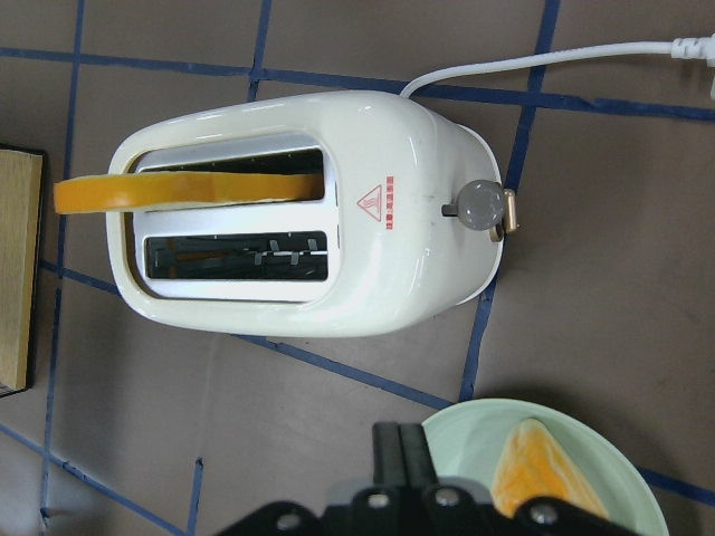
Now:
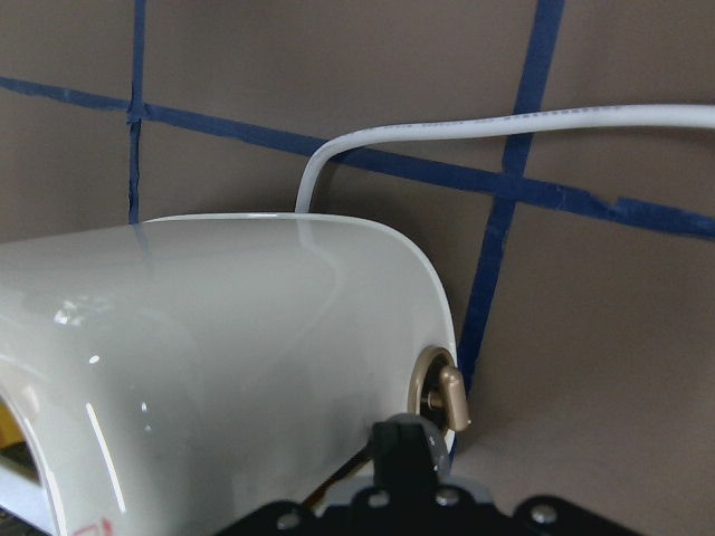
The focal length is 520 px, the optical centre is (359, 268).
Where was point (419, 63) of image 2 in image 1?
[474, 30]
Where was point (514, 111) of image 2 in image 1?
[535, 53]
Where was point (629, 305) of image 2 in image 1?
[604, 159]
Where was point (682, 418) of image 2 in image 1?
[637, 222]
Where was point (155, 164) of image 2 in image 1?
hidden
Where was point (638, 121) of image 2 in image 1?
[604, 53]
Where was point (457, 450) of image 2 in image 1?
[499, 276]
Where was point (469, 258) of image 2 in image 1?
[507, 145]
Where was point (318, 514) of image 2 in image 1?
on the gripper
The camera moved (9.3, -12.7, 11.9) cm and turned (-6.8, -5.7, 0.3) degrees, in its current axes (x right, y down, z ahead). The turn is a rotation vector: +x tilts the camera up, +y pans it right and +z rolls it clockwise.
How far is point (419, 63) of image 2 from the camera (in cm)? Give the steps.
In image 1: (474, 30)
Lens distortion: small
Corrected for the turn = (474, 30) rotated by (6.8, 5.7, -0.3) degrees = (538, -59)
Shift in y = -59 − 63 = -122 px
Pixels from centre = -59 − 268 = -327 px
Depth = (focal length × move down − pixels from centre × move ahead) ÷ shift = (520 × (-12.7) − (-327) × 11.9) ÷ (-122) = (-6604 − (-3891.3)) ÷ (-122) = -2712.7 ÷ (-122) = 22.2 cm
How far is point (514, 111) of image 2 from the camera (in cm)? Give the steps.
In image 1: (535, 53)
Lens distortion: small
Corrected for the turn = (535, 53) rotated by (6.8, 5.7, -0.3) degrees = (606, -36)
Shift in y = -36 − 111 = -147 px
Pixels from centre = -36 − 268 = -304 px
Depth = (focal length × move down − pixels from centre × move ahead) ÷ shift = (520 × (-12.7) − (-304) × 11.9) ÷ (-147) = (-6604 − (-3617.6)) ÷ (-147) = -2986.4 ÷ (-147) = 20.3 cm
